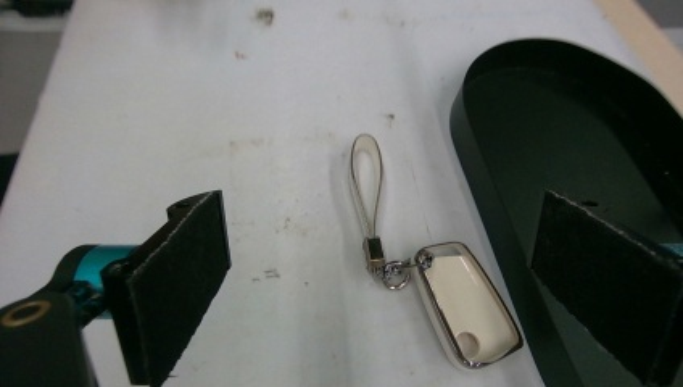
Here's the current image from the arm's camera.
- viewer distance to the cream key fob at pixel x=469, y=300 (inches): 7.6
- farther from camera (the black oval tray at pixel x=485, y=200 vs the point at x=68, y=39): point at x=68, y=39
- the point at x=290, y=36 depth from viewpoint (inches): 12.4
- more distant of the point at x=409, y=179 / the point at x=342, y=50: point at x=342, y=50
